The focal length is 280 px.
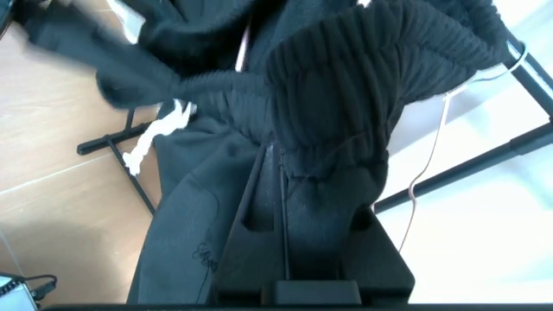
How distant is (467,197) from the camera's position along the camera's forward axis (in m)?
0.649

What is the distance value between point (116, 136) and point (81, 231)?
1.386 feet

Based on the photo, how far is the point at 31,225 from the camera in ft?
3.101

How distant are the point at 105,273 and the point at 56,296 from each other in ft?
0.486

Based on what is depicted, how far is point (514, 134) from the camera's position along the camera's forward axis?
541mm

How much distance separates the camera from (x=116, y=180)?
116.8 cm

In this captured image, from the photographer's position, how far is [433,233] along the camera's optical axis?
2.420ft

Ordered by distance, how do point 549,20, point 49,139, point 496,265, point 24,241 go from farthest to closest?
point 49,139, point 24,241, point 496,265, point 549,20

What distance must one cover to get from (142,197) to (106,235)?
0.194 meters

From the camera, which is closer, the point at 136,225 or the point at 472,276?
the point at 472,276

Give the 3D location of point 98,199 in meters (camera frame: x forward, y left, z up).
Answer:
(1.102, 0.705, -0.170)

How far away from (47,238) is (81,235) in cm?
10.1

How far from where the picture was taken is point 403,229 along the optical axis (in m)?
0.812

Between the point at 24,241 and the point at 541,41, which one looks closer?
the point at 541,41

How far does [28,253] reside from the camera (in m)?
0.912

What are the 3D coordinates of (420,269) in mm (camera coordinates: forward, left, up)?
(822, -434, -338)

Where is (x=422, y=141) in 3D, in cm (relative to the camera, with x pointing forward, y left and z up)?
(65.6, -34.9, 3.6)

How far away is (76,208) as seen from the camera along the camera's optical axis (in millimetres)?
1047

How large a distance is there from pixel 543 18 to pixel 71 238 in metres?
1.401

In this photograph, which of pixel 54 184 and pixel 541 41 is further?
pixel 54 184

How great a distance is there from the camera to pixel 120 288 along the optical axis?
1.005m

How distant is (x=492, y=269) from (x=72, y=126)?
1528 millimetres

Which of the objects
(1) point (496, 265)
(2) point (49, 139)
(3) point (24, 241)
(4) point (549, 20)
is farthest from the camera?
(2) point (49, 139)
